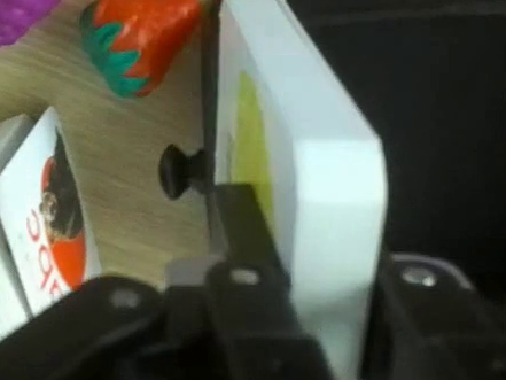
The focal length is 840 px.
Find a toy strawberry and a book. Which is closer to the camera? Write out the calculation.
Toy strawberry: at (145, 36), depth ≈ 33.9 cm
Book: at (310, 103), depth ≈ 14.8 cm
Depths: 14.8 < 33.9
Closer: book
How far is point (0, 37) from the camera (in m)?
0.357
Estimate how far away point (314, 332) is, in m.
0.137
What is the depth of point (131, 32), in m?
0.337
